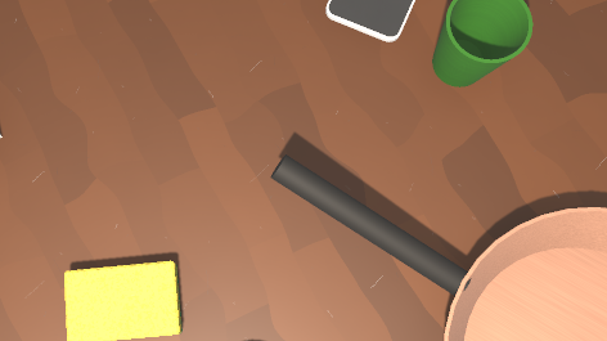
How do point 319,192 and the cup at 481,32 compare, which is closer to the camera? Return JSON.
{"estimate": "point 319,192"}
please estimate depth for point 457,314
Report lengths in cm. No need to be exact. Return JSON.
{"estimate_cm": 53}
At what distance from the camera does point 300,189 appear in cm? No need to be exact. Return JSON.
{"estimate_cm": 51}
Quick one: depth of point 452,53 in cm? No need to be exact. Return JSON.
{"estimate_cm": 55}
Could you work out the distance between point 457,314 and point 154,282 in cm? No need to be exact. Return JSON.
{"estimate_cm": 24}
